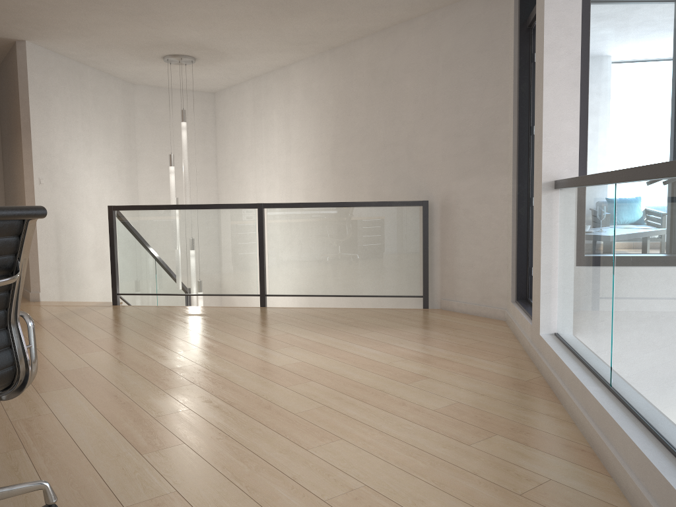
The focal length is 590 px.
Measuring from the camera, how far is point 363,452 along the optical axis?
2.32 metres

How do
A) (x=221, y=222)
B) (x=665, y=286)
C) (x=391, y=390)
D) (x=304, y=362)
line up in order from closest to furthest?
(x=665, y=286)
(x=391, y=390)
(x=304, y=362)
(x=221, y=222)

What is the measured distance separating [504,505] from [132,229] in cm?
481

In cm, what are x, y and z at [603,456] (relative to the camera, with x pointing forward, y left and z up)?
(218, -99, -76)

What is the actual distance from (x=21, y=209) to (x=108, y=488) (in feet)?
3.42

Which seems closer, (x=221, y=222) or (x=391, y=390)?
(x=391, y=390)

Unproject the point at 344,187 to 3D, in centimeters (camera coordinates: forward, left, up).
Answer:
(647, -8, 73)

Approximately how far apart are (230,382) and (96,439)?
0.88 meters

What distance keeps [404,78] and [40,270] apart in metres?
4.27

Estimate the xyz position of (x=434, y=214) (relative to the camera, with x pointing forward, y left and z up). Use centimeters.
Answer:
(541, -89, 36)

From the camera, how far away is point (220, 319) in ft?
16.7

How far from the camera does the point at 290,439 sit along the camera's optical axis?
246 cm

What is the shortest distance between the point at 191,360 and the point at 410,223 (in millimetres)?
2509

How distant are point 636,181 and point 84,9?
4.80 meters

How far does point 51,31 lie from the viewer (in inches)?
224

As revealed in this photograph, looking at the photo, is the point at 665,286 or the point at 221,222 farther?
the point at 221,222

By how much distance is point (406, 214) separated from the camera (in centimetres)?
541

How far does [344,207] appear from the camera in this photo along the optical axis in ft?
18.0

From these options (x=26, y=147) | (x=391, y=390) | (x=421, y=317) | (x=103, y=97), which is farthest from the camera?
(x=103, y=97)

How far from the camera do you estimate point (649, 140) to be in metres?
3.43

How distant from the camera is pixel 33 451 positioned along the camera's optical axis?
2.38 m

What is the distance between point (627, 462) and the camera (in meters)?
1.96

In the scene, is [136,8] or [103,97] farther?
[103,97]
